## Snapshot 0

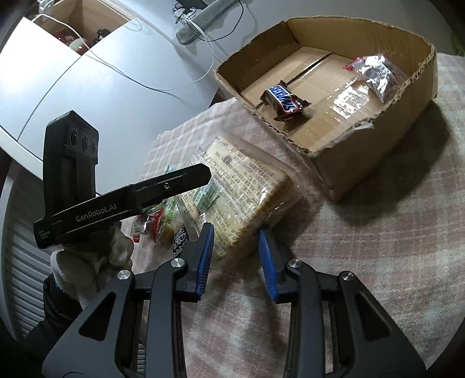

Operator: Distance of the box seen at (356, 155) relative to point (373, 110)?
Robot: 8.5 centimeters
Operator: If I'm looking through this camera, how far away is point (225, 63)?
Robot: 24.4 centimeters
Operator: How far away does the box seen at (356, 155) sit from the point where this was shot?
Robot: 7.7 centimeters
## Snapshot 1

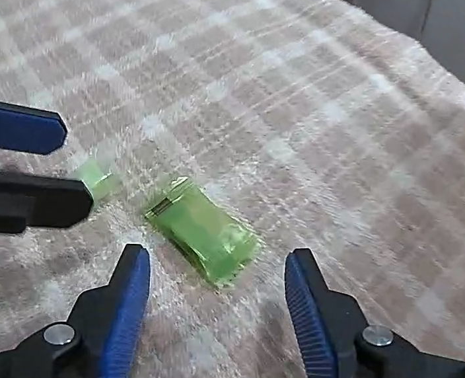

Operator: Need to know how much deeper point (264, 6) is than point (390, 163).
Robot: 6.3 centimeters
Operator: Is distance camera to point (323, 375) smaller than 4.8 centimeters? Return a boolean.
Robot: False
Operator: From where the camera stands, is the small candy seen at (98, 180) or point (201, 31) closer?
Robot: The small candy seen at (98, 180)
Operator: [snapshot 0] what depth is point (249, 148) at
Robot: 15.1 centimeters
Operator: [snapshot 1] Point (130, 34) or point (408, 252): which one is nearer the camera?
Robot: Point (408, 252)
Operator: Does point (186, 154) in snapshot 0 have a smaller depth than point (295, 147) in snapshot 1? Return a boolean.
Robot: False
